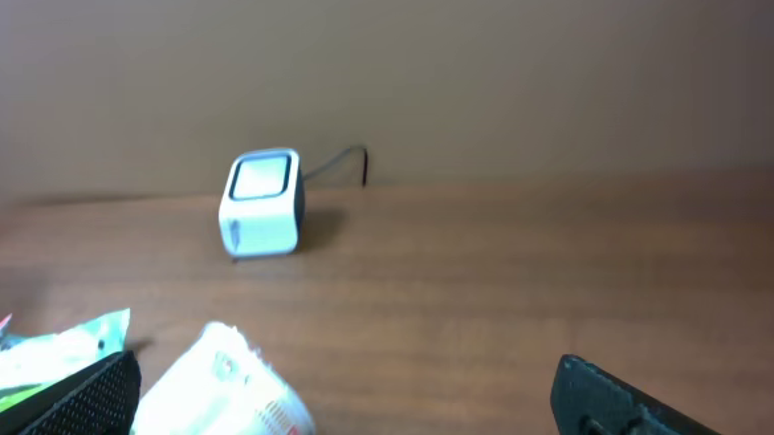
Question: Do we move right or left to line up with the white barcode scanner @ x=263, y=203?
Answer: left

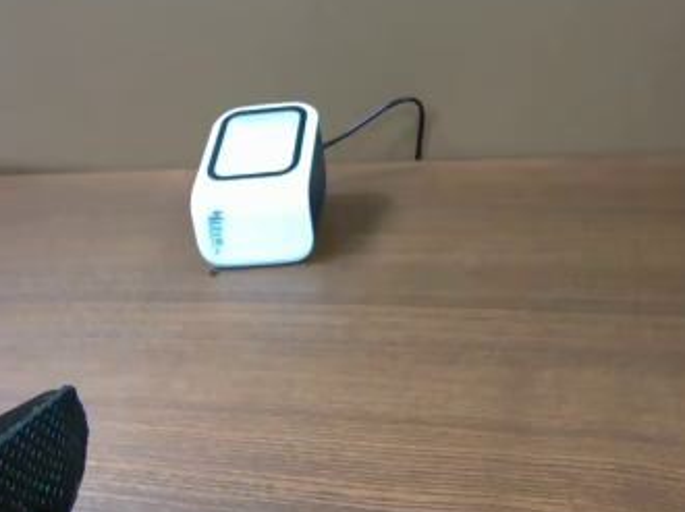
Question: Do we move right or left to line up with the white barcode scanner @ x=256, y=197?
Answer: left

